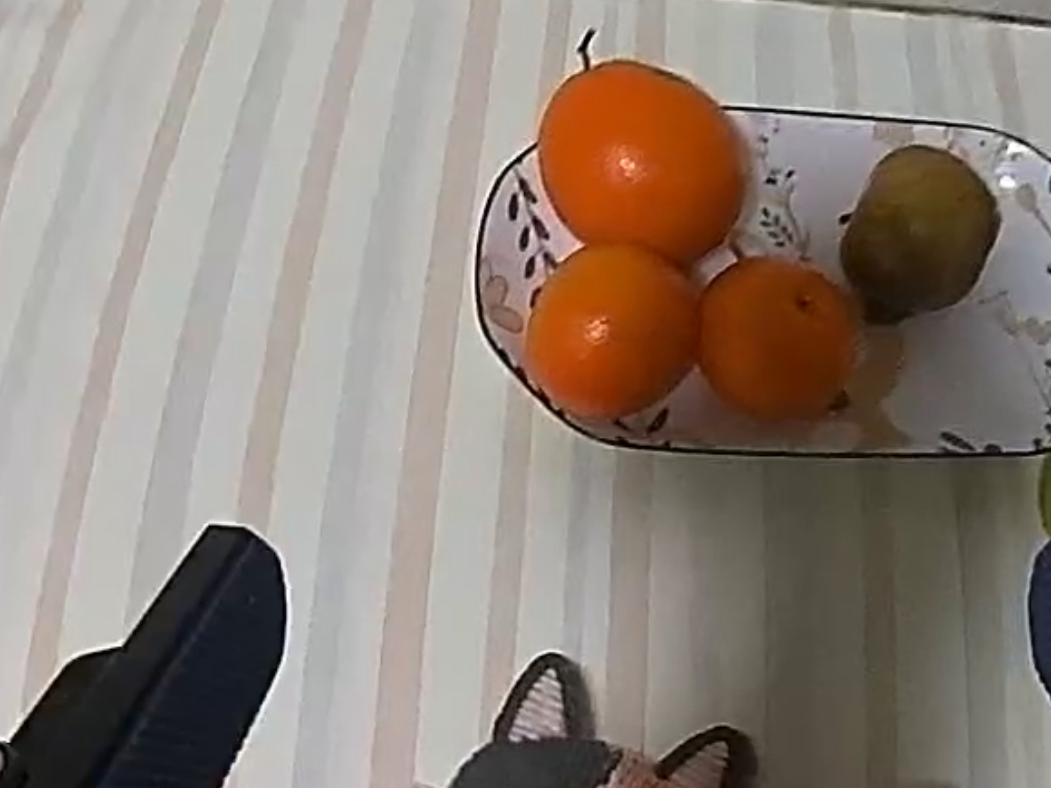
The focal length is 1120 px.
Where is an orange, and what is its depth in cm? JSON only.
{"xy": [638, 151], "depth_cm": 42.2}
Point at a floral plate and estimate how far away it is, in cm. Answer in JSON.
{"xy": [1001, 372], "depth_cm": 46.1}
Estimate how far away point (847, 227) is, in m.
0.450
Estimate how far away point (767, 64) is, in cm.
54.8
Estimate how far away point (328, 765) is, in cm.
36.6
